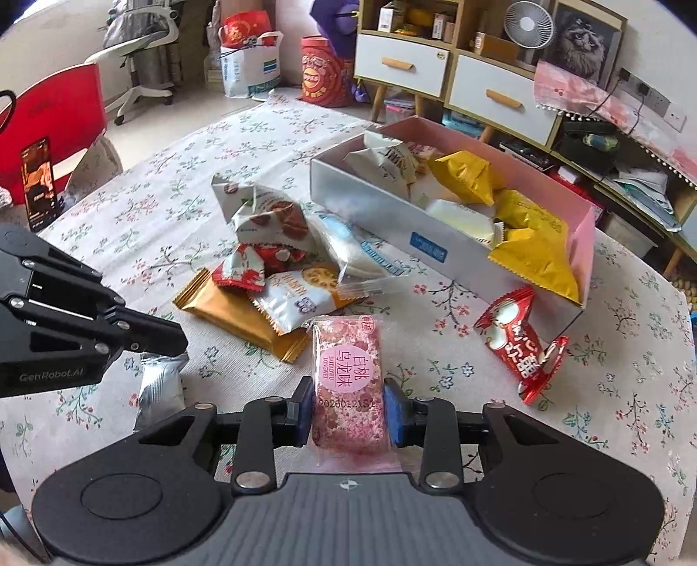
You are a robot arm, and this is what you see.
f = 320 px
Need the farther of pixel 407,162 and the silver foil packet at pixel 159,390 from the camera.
pixel 407,162
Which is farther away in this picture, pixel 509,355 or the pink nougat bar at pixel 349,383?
pixel 509,355
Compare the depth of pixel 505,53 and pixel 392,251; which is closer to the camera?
pixel 392,251
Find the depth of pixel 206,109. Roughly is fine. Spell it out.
one hundred thirty-four centimetres
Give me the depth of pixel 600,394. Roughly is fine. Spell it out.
nineteen centimetres
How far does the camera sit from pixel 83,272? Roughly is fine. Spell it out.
fourteen centimetres
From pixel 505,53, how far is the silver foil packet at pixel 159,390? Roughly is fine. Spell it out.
one hundred seventeen centimetres
